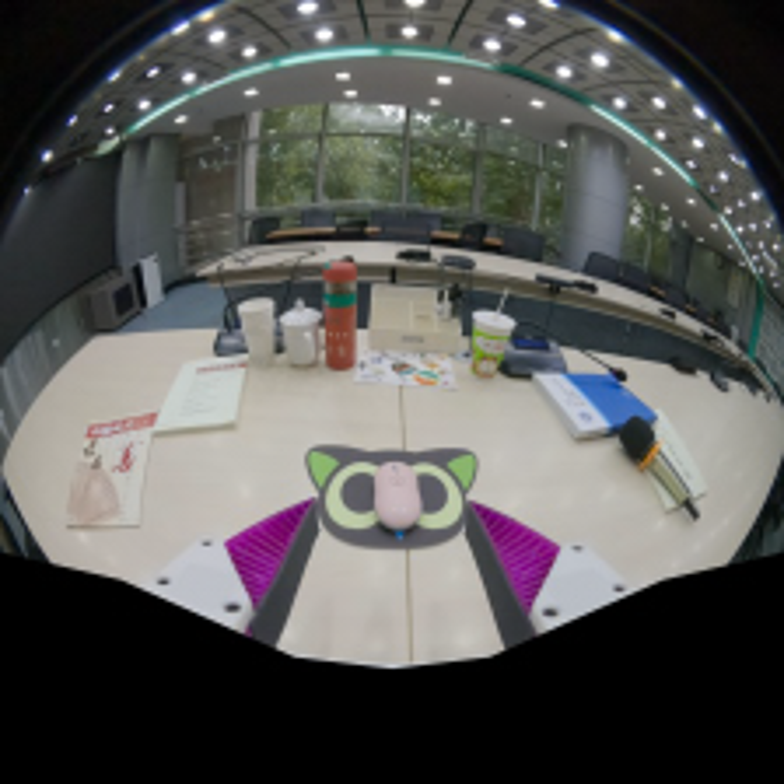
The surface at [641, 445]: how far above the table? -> 0.050m
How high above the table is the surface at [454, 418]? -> 0.000m
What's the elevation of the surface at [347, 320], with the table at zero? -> 0.112m
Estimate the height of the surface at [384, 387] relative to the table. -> 0.000m
